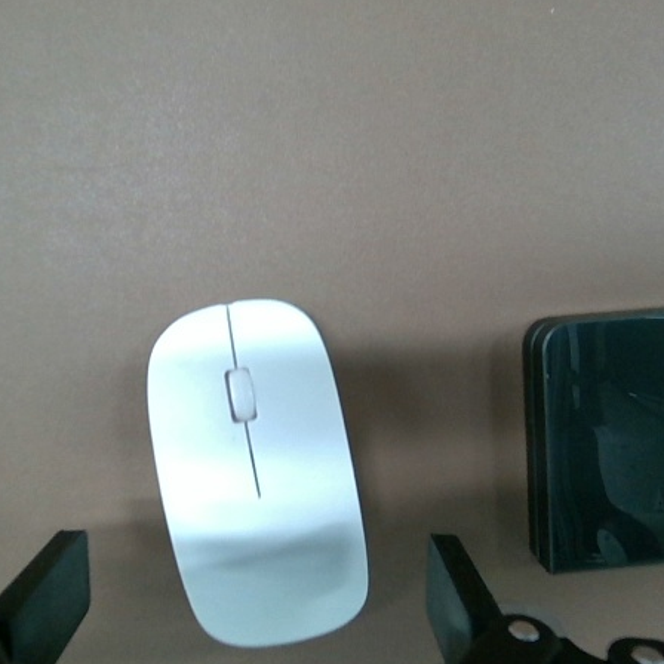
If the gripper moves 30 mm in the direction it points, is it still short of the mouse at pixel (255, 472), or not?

No

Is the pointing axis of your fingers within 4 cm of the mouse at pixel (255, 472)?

Yes

